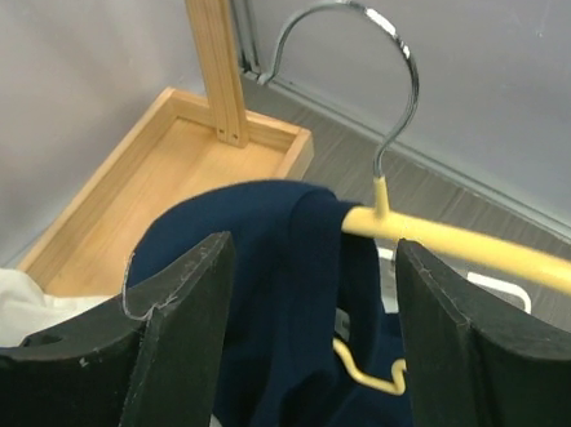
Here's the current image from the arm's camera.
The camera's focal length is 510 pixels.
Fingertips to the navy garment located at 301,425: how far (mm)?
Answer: about 169 mm
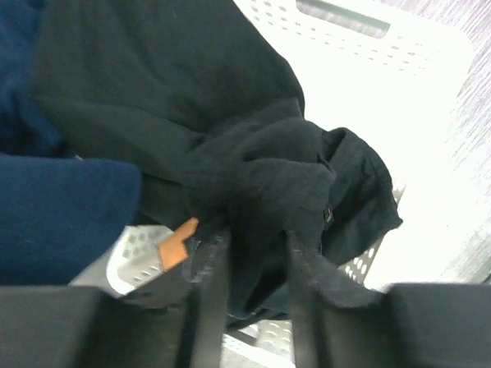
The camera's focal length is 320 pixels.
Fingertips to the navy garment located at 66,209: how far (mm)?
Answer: about 102 mm
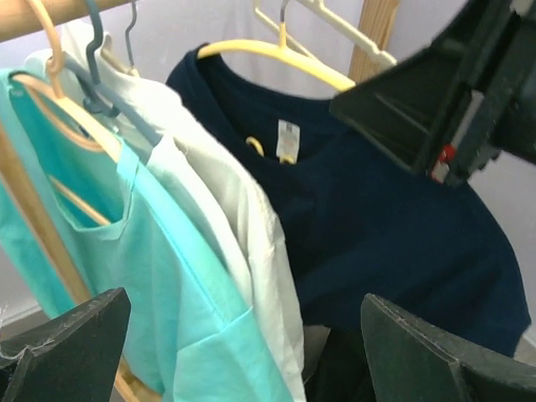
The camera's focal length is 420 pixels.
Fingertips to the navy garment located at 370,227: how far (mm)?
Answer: about 188 mm
